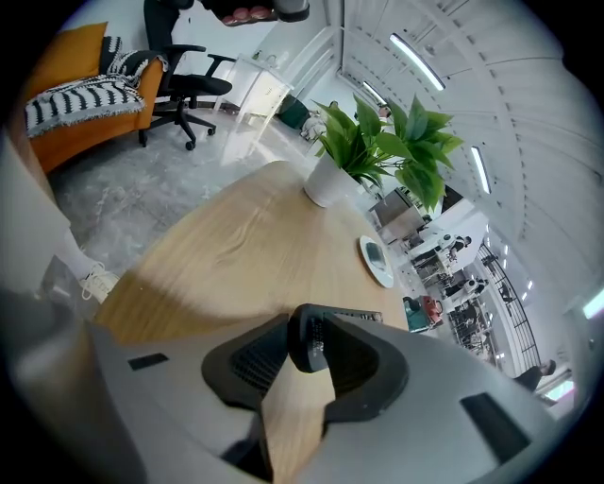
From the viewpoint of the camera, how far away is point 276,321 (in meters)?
0.089

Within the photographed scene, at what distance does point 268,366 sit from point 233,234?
0.131 m

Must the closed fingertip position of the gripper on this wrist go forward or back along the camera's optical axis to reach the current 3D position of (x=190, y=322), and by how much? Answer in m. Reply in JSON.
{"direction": "back", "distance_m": 0.022}

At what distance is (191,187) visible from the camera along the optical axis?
627 mm

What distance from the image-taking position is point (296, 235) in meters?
0.218

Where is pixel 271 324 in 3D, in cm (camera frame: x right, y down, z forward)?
(-2.1, 5.3, 8.4)

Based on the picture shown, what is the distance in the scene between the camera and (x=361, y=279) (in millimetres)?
270

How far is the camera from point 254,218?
0.600 feet

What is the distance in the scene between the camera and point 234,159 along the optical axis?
3.248ft

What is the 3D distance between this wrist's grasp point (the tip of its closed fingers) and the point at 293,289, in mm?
57

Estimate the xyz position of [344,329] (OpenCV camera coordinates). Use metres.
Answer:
(0.025, 0.053, 0.078)

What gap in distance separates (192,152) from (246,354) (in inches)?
48.05

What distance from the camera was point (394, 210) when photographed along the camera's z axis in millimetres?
2174

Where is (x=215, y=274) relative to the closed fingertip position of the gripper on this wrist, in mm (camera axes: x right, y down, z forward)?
(-75, -24, 11)

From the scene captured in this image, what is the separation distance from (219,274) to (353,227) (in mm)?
351

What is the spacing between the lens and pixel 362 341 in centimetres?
6.3

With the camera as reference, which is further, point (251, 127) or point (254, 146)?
point (251, 127)

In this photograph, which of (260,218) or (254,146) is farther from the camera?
(254,146)

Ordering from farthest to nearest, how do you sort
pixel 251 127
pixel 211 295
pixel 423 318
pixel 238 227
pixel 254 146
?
pixel 251 127 > pixel 254 146 > pixel 423 318 > pixel 238 227 > pixel 211 295

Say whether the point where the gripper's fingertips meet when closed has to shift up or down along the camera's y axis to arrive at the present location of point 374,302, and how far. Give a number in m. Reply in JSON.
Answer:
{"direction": "down", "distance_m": 0.065}

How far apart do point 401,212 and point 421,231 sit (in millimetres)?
3133

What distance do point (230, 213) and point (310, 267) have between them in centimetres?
12.8

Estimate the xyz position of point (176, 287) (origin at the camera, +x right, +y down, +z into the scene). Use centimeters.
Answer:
(-10.4, 3.7, 9.1)

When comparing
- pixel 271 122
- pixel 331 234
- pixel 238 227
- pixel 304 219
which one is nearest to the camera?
pixel 238 227

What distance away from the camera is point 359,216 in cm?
47.6

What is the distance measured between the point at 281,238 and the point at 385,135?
212mm
